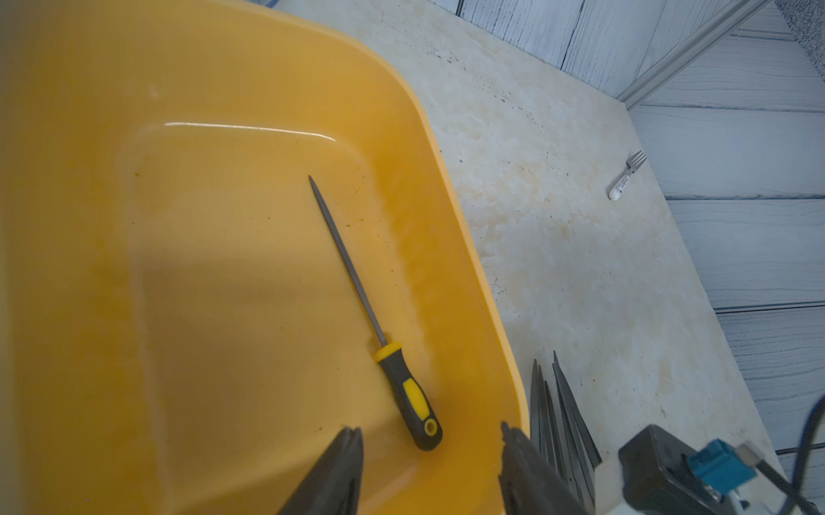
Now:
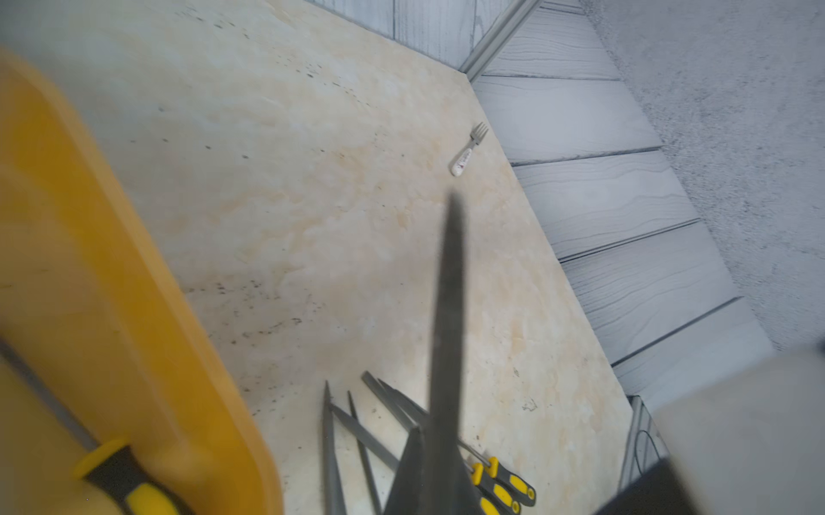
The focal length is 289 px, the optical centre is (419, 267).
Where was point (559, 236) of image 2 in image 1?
[717, 283]
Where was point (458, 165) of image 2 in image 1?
[616, 189]
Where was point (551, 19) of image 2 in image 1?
[746, 46]
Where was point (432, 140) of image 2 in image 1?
[591, 164]
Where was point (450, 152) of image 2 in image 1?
[608, 177]
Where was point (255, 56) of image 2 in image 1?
[468, 84]
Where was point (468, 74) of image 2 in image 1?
[626, 102]
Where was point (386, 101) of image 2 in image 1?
[555, 124]
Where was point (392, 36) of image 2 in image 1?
[560, 68]
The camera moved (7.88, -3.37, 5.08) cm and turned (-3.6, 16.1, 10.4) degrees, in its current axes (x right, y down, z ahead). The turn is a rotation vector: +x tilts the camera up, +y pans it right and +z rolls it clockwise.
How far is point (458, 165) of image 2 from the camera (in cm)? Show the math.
In image 1: (616, 189)
Lens distortion: small
With the camera's turn undone = (616, 189) rotated by (3.6, -16.1, -10.4) degrees = (501, 156)
Parallax in x = 501 − 458 = 43 px
Pixels from centre = 501 − 419 = 82 px
Depth = (focal length × move right − pixels from centre × move ahead) ÷ parallax = (289 × 7.88 − 82 × 5.08) ÷ 43 = (2277.32 − 416.56) ÷ 43 = 1860.76 ÷ 43 = 43.3 cm
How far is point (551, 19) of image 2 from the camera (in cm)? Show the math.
In image 1: (746, 46)
Lens distortion: small, but non-square pixels can throw off triangulation
Estimated depth ≈ 54.1 cm
